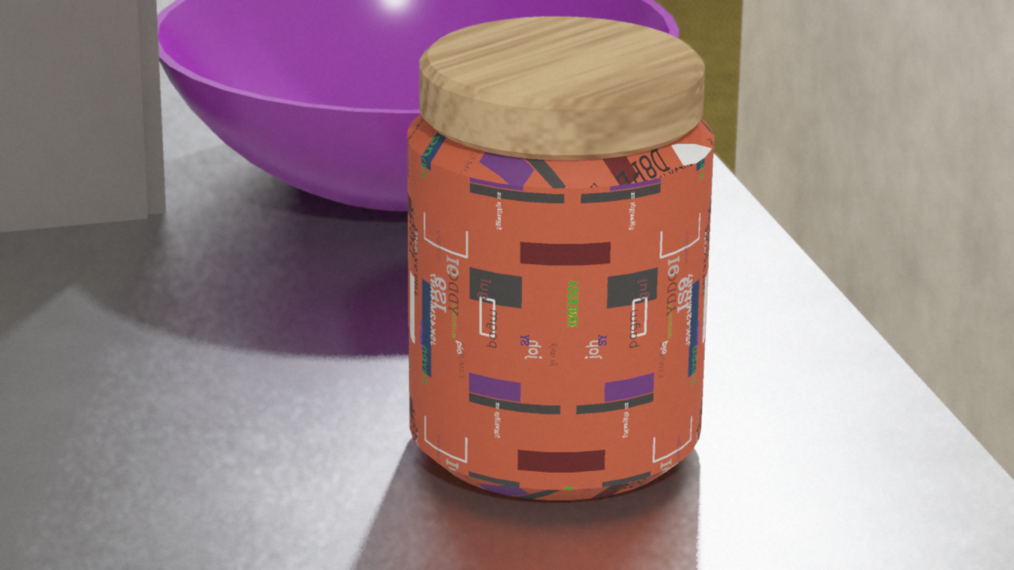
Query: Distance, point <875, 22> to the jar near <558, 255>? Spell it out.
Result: eight hundred seventeen millimetres
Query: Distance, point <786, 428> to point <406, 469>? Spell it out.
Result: one hundred one millimetres
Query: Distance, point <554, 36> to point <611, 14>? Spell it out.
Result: two hundred thirty-nine millimetres
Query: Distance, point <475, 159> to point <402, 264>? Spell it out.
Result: one hundred seventy-two millimetres
